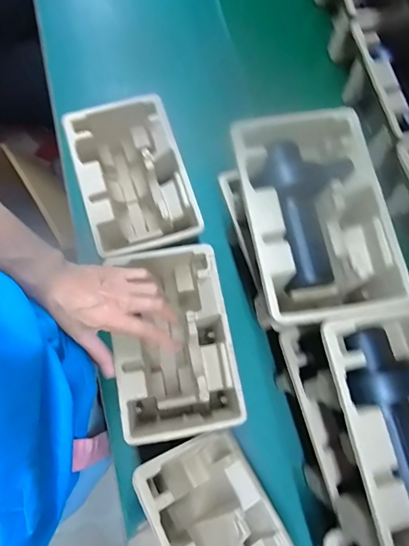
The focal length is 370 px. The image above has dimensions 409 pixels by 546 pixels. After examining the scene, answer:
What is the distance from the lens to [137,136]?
572 millimetres

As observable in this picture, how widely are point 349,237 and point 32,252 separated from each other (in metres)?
0.330

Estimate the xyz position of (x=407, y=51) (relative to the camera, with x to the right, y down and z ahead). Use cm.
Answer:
(31.8, -34.9, 61.1)

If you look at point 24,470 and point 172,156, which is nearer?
point 24,470

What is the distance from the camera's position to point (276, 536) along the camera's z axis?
0.430 meters

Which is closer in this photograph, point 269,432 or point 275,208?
point 275,208

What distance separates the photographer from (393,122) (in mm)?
568

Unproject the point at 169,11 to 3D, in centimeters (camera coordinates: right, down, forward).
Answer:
(-7.4, -54.2, 78.1)

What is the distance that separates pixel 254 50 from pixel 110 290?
65.3cm

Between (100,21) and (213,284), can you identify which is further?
(100,21)

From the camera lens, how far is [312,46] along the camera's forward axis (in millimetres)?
778

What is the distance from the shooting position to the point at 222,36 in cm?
78.7

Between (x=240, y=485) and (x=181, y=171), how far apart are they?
41.0 centimetres

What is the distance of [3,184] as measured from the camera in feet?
3.562

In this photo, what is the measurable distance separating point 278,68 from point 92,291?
66.5 centimetres

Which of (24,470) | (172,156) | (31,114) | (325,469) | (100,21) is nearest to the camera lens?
(24,470)

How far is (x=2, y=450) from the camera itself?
190 mm

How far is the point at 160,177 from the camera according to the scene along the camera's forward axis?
21.70 inches

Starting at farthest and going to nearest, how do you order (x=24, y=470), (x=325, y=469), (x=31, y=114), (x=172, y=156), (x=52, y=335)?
(x=31, y=114) → (x=172, y=156) → (x=325, y=469) → (x=52, y=335) → (x=24, y=470)

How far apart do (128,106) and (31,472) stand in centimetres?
48.8

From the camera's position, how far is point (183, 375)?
1.726 ft

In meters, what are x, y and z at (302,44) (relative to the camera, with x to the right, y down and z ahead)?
(0.198, -0.465, 0.780)

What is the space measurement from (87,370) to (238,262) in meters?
0.297
